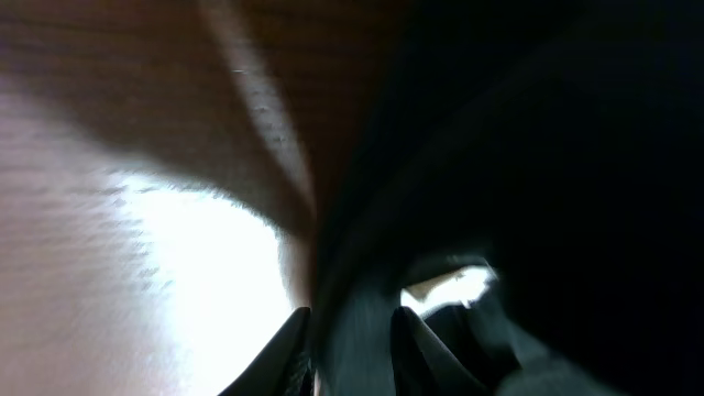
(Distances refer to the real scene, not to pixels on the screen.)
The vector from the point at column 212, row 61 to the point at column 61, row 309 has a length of 7.9 cm.
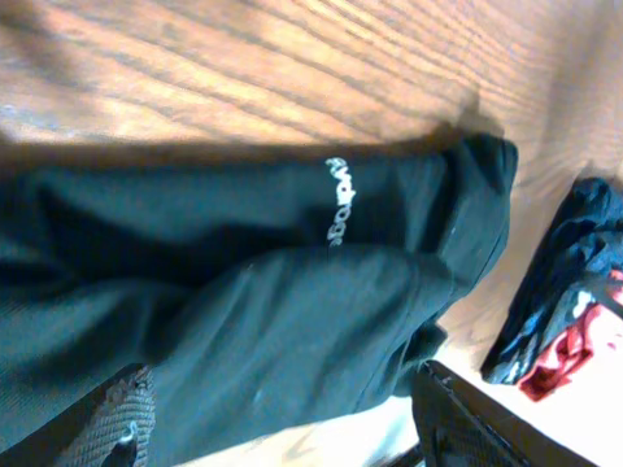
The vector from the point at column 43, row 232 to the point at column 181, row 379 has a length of 7.0 cm.
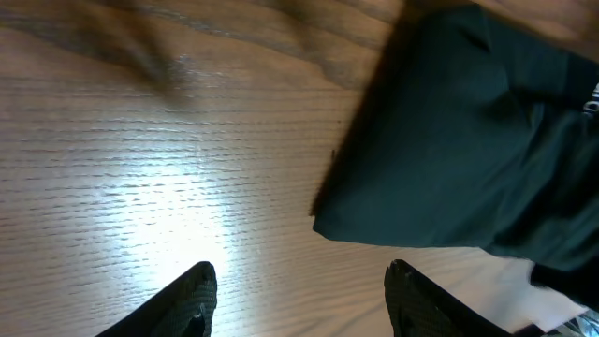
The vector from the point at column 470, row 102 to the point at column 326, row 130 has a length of 8.1 cm.
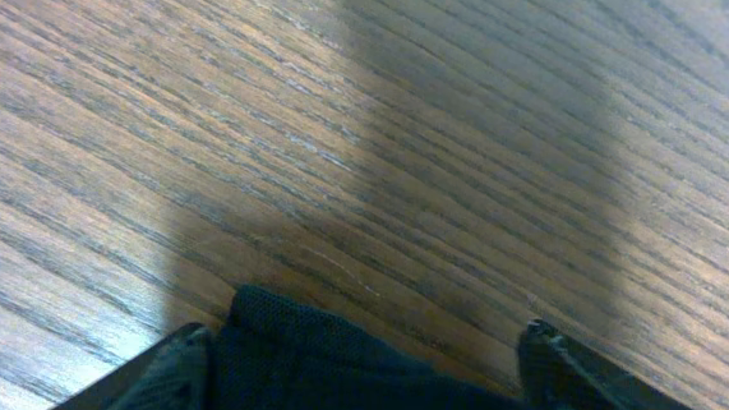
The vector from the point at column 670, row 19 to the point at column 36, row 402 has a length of 19.9 cm.
